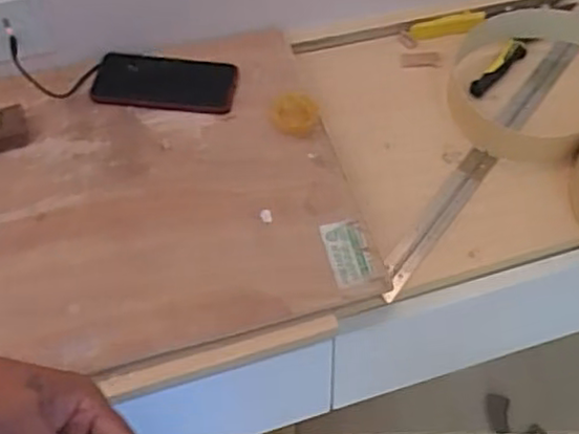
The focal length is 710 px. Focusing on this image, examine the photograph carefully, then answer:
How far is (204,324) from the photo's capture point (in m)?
0.66

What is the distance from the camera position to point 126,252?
0.71 meters

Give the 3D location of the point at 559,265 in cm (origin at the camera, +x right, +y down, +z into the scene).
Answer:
(28.8, 5.2, 73.7)

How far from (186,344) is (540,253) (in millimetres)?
377

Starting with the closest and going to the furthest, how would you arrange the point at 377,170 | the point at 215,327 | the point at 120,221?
the point at 215,327 → the point at 120,221 → the point at 377,170

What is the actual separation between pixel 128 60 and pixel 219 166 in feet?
0.60

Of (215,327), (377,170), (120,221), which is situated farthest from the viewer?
(377,170)

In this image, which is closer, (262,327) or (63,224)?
(262,327)

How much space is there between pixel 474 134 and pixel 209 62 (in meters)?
0.32

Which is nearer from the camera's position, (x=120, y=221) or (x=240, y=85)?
(x=120, y=221)

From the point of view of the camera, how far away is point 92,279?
696 mm

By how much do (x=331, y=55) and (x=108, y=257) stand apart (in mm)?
384

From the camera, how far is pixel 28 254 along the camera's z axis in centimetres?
71.3

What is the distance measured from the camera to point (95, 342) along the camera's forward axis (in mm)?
671

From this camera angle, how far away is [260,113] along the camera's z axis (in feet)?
2.66

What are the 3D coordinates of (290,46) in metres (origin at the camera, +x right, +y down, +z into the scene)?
(0.003, -0.209, 0.886)

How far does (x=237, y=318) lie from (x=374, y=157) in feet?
0.87

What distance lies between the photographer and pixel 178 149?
786 millimetres

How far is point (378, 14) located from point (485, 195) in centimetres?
27.6

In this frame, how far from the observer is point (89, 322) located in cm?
68.0

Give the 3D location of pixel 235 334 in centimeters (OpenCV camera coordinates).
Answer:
(-4.8, 10.8, 66.2)

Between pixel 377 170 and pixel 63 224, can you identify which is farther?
pixel 377 170

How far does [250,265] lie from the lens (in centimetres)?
69.9
